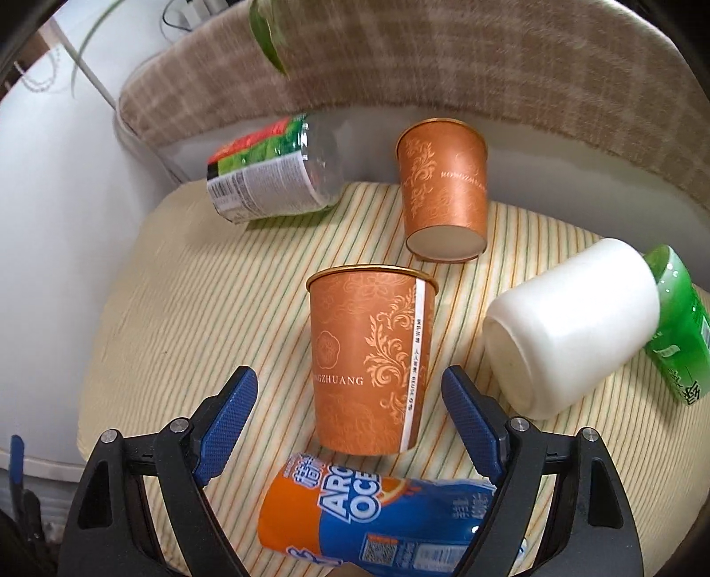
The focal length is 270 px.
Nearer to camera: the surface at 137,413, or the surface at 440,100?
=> surface at 440,100
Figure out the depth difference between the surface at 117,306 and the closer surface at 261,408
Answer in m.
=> 0.099
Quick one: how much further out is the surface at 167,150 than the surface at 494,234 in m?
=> 0.143
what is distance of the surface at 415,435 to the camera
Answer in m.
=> 0.118
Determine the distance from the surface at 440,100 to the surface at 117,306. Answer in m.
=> 0.441
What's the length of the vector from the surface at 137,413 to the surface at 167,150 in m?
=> 0.391
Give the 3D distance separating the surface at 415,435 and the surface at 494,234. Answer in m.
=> 0.156
